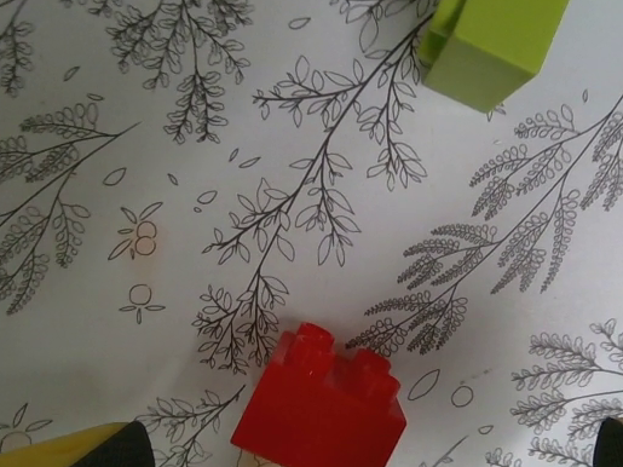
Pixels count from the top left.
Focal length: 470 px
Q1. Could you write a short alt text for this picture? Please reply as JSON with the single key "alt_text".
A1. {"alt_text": "Colorful toy blocks on a pale surface printed with dark line drawings of leafy branches"}

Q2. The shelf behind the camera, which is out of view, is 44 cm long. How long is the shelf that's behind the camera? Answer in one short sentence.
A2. The shelf is 44 cm long.

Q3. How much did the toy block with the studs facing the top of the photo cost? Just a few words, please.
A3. Can't tell from a photo.

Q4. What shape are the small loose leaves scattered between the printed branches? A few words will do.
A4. Pointed ovals

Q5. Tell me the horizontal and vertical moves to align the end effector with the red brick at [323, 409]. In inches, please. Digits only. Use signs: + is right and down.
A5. (-0.4, -0.1)

